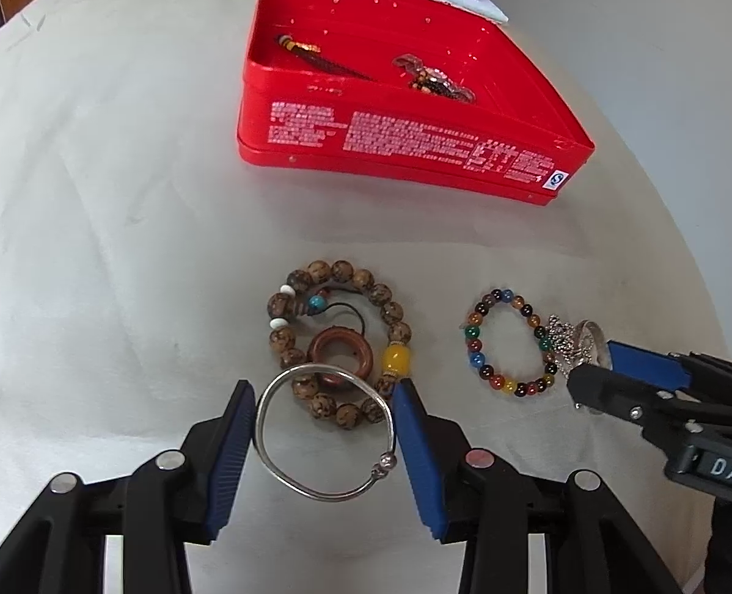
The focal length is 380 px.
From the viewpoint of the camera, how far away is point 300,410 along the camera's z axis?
15.1 centimetres

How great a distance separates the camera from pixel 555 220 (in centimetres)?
27.5

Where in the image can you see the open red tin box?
(409, 83)

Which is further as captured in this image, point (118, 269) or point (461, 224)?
point (461, 224)

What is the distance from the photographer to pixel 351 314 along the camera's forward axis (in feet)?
0.591

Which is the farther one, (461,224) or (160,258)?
(461,224)

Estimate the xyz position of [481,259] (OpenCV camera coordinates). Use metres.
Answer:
(0.072, -0.023, 0.224)

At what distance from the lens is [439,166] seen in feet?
0.750

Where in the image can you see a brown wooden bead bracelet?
(338, 340)

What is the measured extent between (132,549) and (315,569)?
0.102 meters

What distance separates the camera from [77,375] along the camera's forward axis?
4.88 inches

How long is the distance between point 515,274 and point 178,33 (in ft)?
1.188

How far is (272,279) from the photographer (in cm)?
17.5

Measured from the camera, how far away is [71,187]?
0.527 ft

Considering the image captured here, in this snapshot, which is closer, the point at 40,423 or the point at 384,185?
the point at 40,423

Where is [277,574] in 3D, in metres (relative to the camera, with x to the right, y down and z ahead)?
(-0.032, 0.110, 0.116)

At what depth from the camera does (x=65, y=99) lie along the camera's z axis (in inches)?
7.37

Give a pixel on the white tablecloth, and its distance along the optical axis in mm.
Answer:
(49, 242), 143 mm

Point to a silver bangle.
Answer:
(324, 432)

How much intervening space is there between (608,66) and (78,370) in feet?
4.825

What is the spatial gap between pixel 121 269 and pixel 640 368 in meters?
0.274
